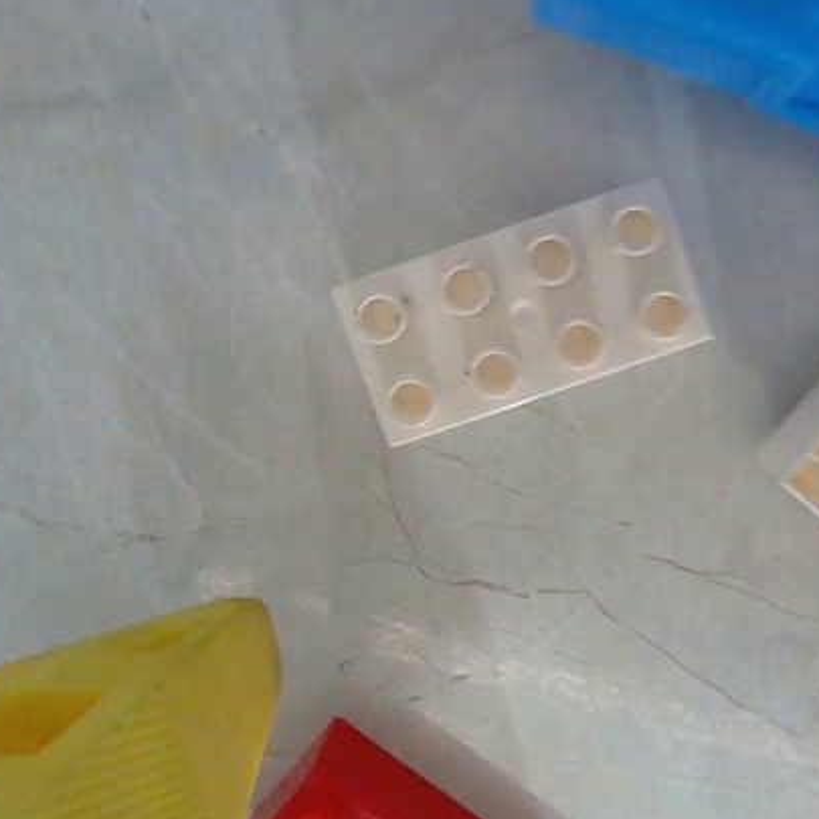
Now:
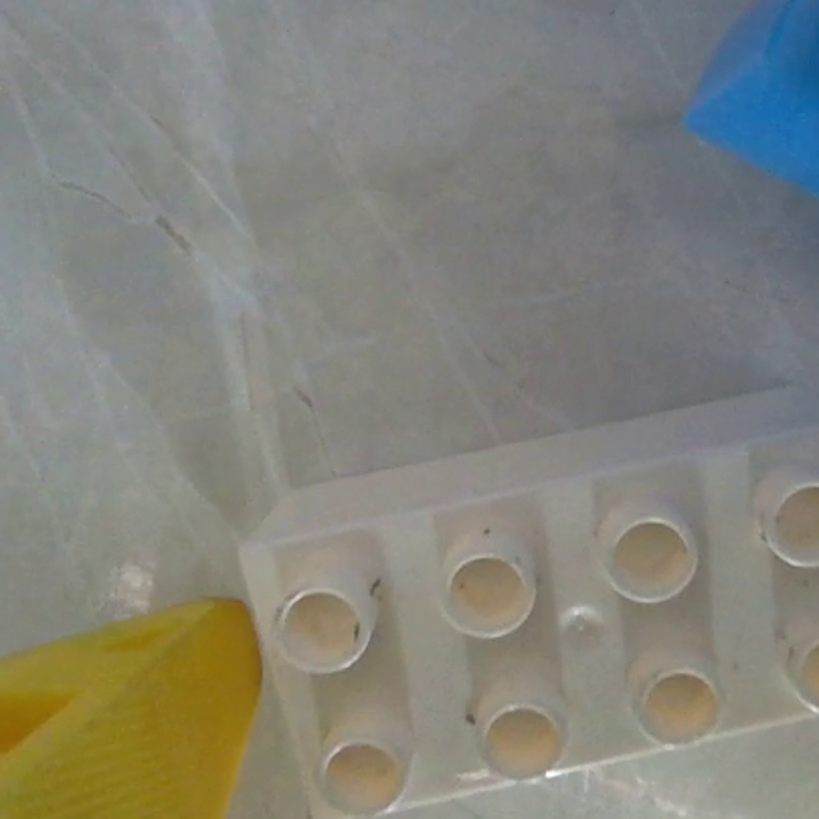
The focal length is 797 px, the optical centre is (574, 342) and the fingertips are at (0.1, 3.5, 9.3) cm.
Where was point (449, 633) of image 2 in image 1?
[449, 321]
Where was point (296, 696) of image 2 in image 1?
[369, 362]
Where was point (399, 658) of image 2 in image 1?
[423, 338]
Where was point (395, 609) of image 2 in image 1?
[418, 310]
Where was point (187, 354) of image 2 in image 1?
[287, 213]
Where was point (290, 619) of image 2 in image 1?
[362, 314]
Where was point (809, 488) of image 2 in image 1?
[633, 210]
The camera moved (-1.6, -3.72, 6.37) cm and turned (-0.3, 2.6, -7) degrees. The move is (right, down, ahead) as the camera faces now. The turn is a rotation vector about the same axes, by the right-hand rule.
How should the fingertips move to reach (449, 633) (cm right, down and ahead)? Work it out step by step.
Same point in image 1: (449, 321)
Lens distortion: small
Corrected for the turn = (449, 321) rotated by (0.3, -2.6, 7) degrees = (416, 299)
Shift in y = 299 - 633 = -334 px
Pixels from centre = 299 - 342 = -43 px
Depth = (focal length × move down - pixels from centre × move ahead) / shift = (797 × (-3.72) - (-43) × 6.37) / (-334) = (-2964.84 - (-273.91)) / (-334) = -2690.93 / (-334) = 8.1 cm
Right of the camera = (x - centre x) × depth / focal length = (449 - 574) × 8.1 / 797 = -1.3 cm
Down from the camera = (y - centre y) × depth / focal length = (633 - 342) × 8.1 / 797 = 3.0 cm
From the fingertips = (right, down, depth) - fingertips = (-1.3, 3.0, 8.1) - (0.1, 3.5, 9.3) = (-1.4, -0.5, -1.2) cm
Would closing now pinch that exact spot? maybe
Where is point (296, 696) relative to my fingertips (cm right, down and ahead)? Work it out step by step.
Same point in image 1: (369, 362)
Lens distortion: small
Corrected for the turn = (369, 362) rotated by (0.3, -2.6, 7) degrees = (329, 330)
Shift in y = 330 - 696 = -366 px
Pixels from centre = 330 - 342 = -12 px
Depth = (focal length × move down - pixels from centre × move ahead) / shift = (797 × (-3.72) - (-12) × 6.37) / (-366) = (-2964.84 - (-76.44)) / (-366) = -2888.4 / (-366) = 7.9 cm
Right of the camera = (x - centre x) × depth / focal length = (296 - 574) × 7.9 / 797 = -2.8 cm
Down from the camera = (y - centre y) × depth / focal length = (696 - 342) × 7.9 / 797 = 3.5 cm
From the fingertips = (right, down, depth) - fingertips = (-2.8, 3.5, 7.9) - (0.1, 3.5, 9.3) = (-2.9, 0.0, -1.4) cm
Would closing now pinch that exact spot? maybe
